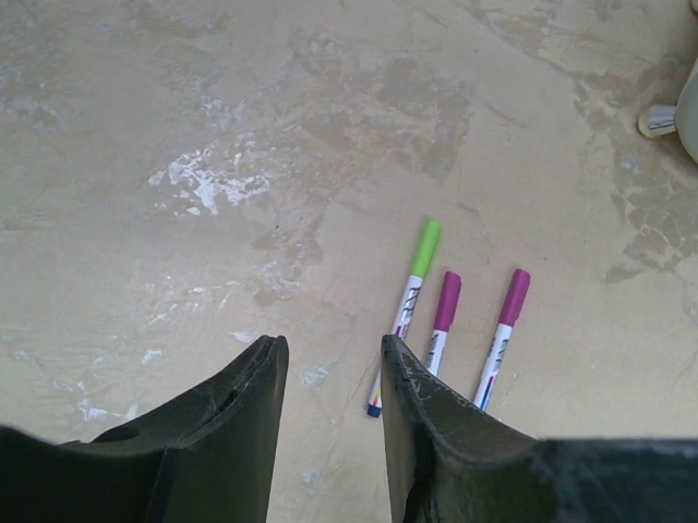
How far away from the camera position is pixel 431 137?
1.136 feet

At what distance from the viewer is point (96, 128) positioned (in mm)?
311

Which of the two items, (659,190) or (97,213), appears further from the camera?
(659,190)

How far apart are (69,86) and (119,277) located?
13.0 centimetres

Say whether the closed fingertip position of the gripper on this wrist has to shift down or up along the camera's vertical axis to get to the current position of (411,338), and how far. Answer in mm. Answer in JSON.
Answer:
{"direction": "down", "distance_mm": 29}

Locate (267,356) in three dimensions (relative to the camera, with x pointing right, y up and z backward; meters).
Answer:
(-0.020, -0.024, -0.119)

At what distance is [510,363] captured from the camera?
34.1 centimetres

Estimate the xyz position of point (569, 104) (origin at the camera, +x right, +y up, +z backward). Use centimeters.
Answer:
(17.4, 12.4, -36.7)

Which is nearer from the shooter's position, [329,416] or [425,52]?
[329,416]

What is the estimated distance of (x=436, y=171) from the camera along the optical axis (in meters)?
0.34

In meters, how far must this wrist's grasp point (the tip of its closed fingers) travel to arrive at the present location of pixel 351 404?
0.19

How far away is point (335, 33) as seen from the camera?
13.46 inches

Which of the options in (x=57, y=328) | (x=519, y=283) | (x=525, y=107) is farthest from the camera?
(x=525, y=107)

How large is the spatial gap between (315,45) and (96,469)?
34.3 centimetres

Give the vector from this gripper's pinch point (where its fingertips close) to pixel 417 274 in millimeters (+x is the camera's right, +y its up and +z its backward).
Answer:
(52, 17, -177)

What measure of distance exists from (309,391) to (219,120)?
0.639ft

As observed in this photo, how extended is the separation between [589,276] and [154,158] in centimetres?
32.7

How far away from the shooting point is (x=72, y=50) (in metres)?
0.31

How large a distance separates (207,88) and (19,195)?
0.455ft

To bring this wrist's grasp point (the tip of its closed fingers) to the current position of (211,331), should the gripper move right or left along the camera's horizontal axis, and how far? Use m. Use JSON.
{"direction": "left", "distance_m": 0.086}

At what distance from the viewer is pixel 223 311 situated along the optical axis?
313 millimetres

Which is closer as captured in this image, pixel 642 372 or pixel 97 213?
pixel 97 213

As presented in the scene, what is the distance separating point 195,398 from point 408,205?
266 millimetres

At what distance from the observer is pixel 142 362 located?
303 millimetres

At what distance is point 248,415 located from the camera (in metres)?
0.09

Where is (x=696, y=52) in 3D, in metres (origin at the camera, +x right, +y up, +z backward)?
(0.294, 0.177, -0.390)

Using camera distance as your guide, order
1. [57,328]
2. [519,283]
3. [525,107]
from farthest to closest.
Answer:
[525,107] > [519,283] > [57,328]
